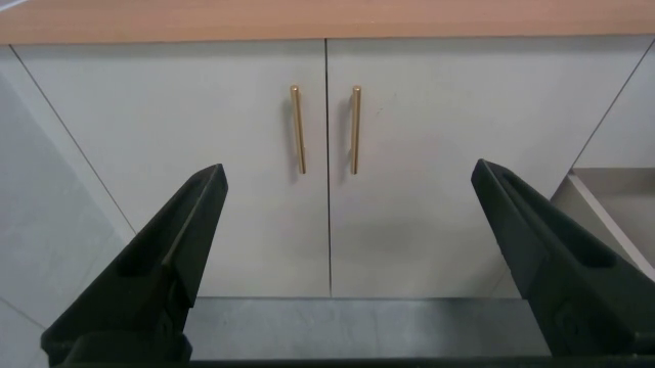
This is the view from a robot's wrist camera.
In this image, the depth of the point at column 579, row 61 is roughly 0.396 meters.
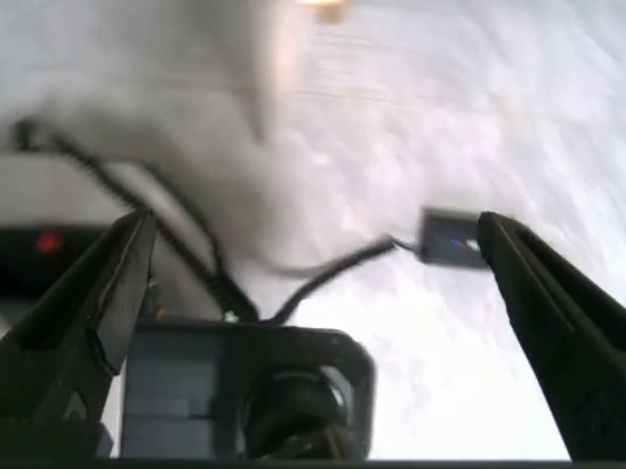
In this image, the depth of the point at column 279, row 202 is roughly 0.818 meters.
